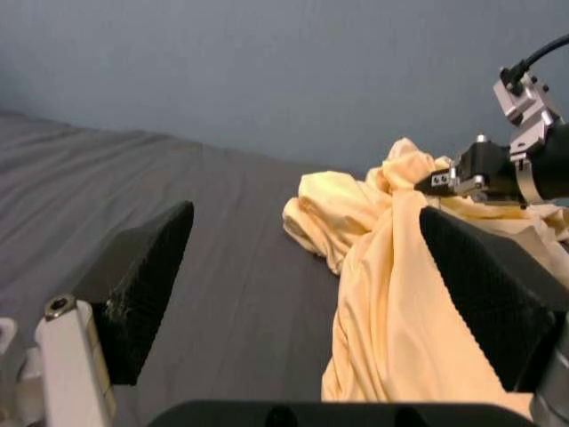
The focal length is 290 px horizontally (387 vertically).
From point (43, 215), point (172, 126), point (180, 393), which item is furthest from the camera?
point (172, 126)

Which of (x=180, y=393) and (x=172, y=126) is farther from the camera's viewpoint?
(x=172, y=126)

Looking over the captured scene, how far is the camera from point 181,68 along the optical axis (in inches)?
29.30

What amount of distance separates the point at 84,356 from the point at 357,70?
70.5cm

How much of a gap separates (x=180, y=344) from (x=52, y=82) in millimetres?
841

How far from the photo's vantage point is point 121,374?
3.10 inches

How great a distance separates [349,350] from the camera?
294mm

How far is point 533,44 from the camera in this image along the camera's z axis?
59.6 cm

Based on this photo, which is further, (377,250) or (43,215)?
(43,215)

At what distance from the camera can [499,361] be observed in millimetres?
83

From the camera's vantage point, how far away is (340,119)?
714 mm

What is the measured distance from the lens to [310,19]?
0.656m

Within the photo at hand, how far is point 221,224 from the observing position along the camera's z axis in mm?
468

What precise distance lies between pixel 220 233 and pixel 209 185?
131 millimetres

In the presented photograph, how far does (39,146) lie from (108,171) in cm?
17.9

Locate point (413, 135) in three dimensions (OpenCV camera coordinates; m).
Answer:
(0.317, -0.144, 0.692)

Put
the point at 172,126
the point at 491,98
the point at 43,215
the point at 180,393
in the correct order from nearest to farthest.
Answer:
the point at 180,393 → the point at 43,215 → the point at 491,98 → the point at 172,126

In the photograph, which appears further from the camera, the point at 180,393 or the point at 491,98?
the point at 491,98

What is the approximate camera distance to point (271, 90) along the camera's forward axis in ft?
2.368

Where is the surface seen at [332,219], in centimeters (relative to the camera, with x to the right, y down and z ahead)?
(6.9, 0.3, 38.8)

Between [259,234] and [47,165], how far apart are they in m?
0.430

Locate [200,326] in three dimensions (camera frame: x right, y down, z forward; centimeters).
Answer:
(-9.3, 9.4, 33.0)

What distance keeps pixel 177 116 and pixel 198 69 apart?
0.383ft
